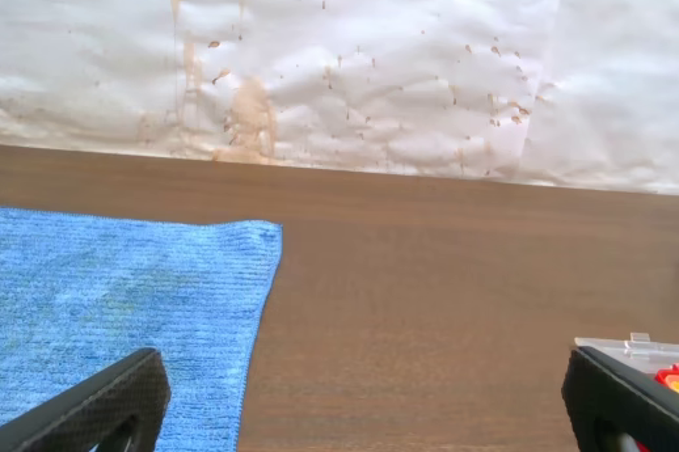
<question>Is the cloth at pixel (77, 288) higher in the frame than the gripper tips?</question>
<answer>yes</answer>
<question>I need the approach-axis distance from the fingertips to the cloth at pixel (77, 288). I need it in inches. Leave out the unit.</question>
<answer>8</answer>
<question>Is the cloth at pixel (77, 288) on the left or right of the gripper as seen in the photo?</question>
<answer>left</answer>
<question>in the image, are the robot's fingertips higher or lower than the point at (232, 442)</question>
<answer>higher</answer>
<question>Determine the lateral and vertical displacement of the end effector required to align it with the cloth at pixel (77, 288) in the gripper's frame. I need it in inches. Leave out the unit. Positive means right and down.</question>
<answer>-9, 5</answer>
